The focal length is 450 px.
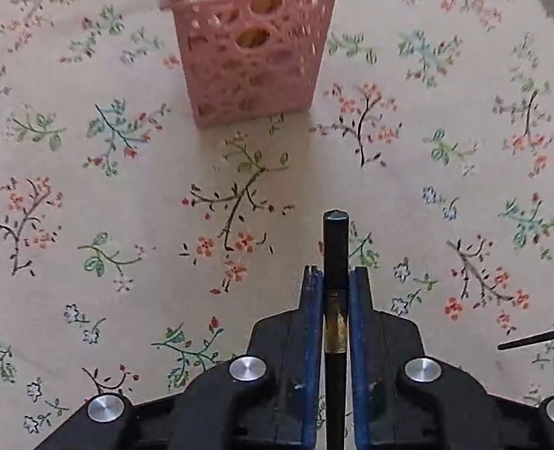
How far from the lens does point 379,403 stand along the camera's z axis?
2.89 inches

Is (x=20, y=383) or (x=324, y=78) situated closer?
(x=20, y=383)

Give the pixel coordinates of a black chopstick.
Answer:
(335,397)

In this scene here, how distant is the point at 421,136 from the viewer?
255 millimetres

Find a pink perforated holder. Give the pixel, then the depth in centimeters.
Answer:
(254, 36), 18.7 centimeters

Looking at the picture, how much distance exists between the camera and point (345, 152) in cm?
25.0

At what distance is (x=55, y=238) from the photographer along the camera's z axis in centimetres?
22.4

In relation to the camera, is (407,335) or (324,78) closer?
(407,335)

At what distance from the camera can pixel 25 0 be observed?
26.9 cm

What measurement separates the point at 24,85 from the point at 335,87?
20.0cm

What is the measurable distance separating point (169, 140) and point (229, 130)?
0.03m

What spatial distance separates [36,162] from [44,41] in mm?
91

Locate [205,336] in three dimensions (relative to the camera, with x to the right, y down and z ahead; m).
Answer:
(-0.035, 0.054, 0.215)

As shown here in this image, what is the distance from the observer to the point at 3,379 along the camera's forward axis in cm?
19.8

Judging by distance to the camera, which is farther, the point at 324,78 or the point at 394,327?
the point at 324,78

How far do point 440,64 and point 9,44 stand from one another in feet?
0.98

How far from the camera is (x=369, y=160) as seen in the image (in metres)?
0.25

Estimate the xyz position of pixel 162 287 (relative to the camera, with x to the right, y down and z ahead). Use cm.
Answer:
(-5.7, 3.2, 22.1)

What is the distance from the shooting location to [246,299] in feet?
0.73
